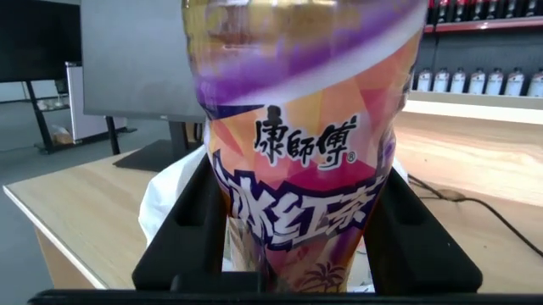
Prompt: Who's farther from the camera here, the spot at pixel (462, 84) or the spot at pixel (130, 235)?
Response: The spot at pixel (462, 84) is deeper.

Prompt: How far does the camera sit from the spot at pixel (476, 150)? Use inches.
Response: Looks like 19.5 inches.

Prompt: What's the distance from my viewpoint to the spot at pixel (169, 193)? Use inches.
Response: Maybe 9.9 inches.

Prompt: At what distance from the camera does the spot at pixel (515, 227) appear? Use inches.
Response: Depth: 16.0 inches.

Prompt: So how far away from us is the spot at pixel (125, 94) in this picture? Use inches.
Response: Estimated at 27.2 inches.

Prompt: Distance of the spot at pixel (515, 227) relative to the spot at pixel (476, 150)? Use inches.
Response: About 5.7 inches.

